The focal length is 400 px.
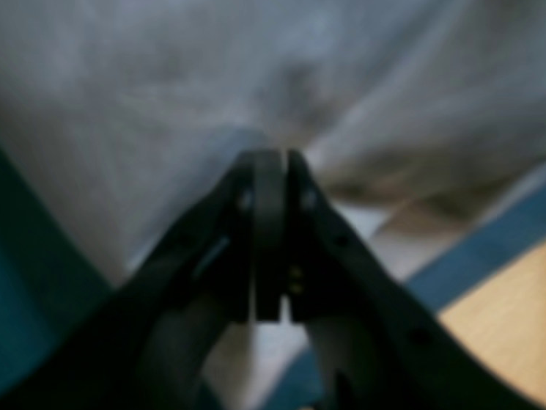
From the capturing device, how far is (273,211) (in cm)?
9.9

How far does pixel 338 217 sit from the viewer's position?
0.092 meters

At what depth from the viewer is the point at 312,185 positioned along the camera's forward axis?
0.326 ft

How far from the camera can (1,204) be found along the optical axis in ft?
0.410

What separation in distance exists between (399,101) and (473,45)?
0.082 feet

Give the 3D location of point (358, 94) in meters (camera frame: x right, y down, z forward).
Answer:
(0.025, -0.032, 0.117)

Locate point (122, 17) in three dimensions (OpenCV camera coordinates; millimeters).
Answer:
(-39, -48, 104)

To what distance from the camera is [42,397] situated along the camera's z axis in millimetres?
51

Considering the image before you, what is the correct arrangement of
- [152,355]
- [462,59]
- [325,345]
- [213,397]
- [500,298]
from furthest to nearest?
[500,298]
[213,397]
[462,59]
[325,345]
[152,355]

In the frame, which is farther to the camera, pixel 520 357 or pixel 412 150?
pixel 520 357

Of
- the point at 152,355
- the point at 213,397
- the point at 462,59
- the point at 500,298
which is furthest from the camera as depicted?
the point at 500,298

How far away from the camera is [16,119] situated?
0.103m

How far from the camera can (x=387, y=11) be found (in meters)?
0.110

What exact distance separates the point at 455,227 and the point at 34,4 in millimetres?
148

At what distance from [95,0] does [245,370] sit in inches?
4.95

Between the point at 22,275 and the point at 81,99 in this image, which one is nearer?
the point at 81,99

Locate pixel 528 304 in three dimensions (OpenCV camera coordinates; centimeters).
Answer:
(69.2, 26.8, 107.2)

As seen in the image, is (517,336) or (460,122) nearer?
(460,122)

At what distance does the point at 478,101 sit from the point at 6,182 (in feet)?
0.478

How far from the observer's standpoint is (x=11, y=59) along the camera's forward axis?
10.1 centimetres

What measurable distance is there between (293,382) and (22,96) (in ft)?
0.427

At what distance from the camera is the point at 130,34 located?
10.4 cm
